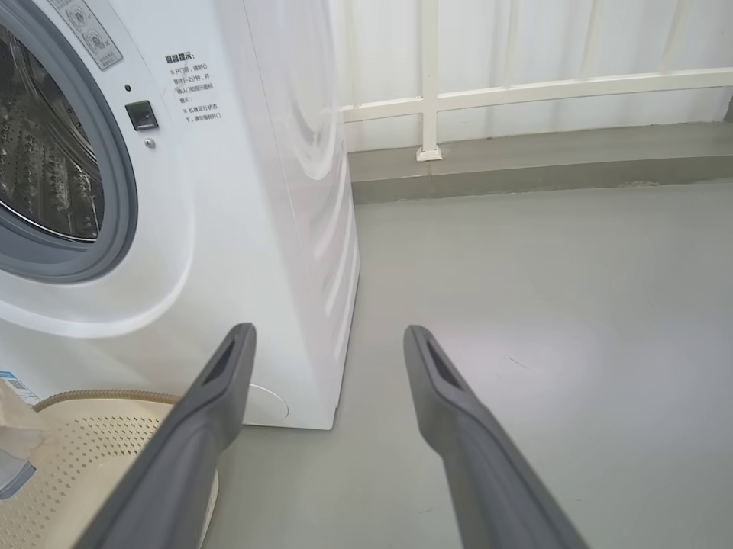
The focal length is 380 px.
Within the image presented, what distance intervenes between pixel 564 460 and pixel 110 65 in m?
0.621

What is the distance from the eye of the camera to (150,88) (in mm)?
270

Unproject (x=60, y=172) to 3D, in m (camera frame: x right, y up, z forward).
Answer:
(-0.414, 0.139, 0.463)

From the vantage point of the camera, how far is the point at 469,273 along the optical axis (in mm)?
809

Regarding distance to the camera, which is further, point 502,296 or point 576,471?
point 502,296

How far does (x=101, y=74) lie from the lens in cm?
26.5

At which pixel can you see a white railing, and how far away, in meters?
(555,91), 1.031 meters

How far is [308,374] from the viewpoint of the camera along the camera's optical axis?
1.455 feet

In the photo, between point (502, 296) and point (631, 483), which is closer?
point (631, 483)

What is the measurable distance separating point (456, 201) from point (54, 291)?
0.922 metres

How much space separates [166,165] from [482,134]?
112.3 centimetres

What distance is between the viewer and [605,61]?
3.291 feet

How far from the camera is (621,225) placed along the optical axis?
88.7 centimetres

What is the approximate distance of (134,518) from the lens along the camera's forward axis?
0.051 metres

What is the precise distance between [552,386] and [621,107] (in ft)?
3.178

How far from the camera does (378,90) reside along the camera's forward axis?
3.561 ft

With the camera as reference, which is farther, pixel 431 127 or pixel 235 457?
pixel 431 127

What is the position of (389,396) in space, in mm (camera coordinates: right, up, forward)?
(33, -185, 583)
